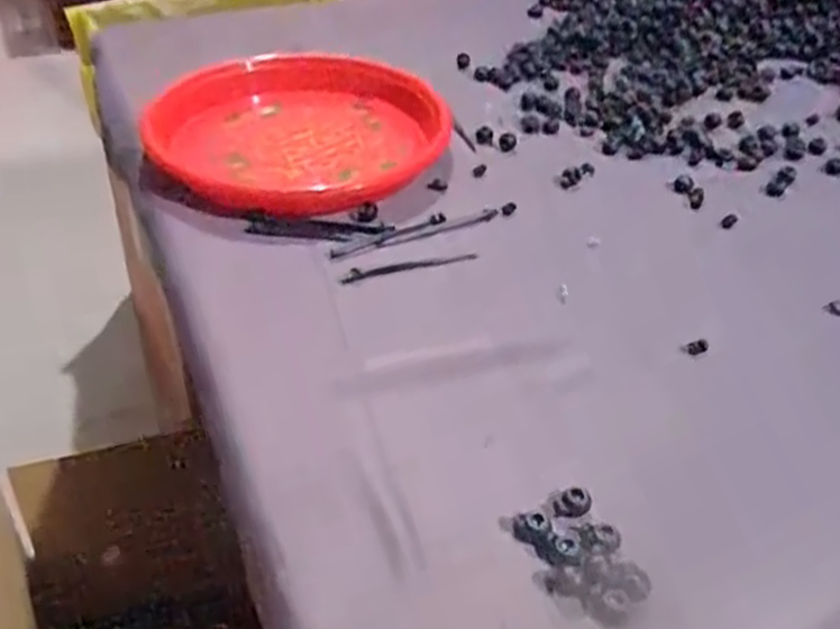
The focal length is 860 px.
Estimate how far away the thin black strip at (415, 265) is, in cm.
62.3
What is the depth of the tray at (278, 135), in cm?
73.2
